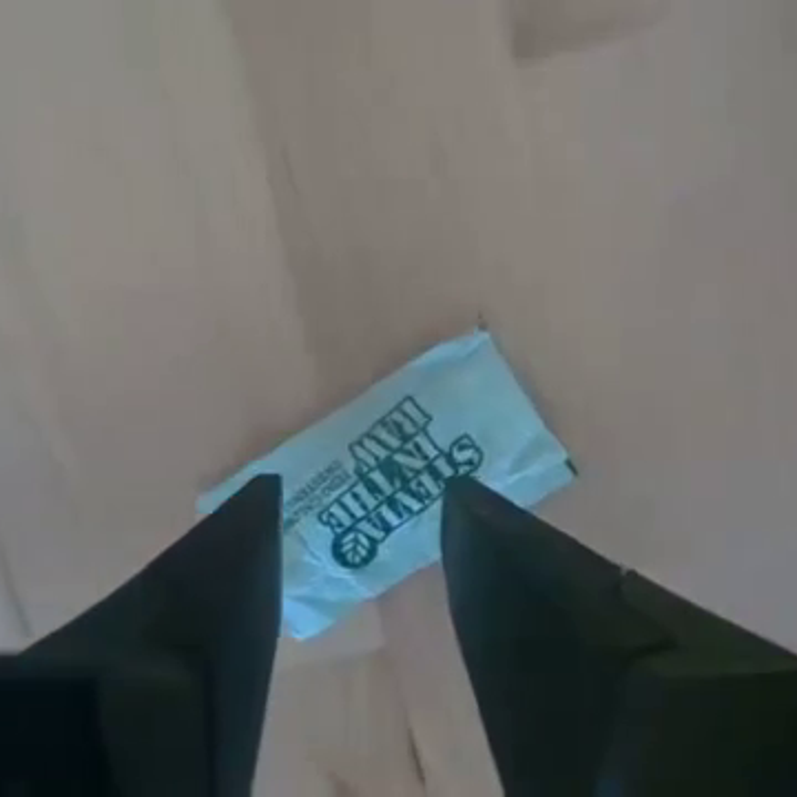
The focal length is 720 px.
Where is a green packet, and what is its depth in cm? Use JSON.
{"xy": [441, 423], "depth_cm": 12.1}
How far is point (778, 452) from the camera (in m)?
0.13
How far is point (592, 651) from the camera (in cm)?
6.5
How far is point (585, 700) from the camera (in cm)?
6.7
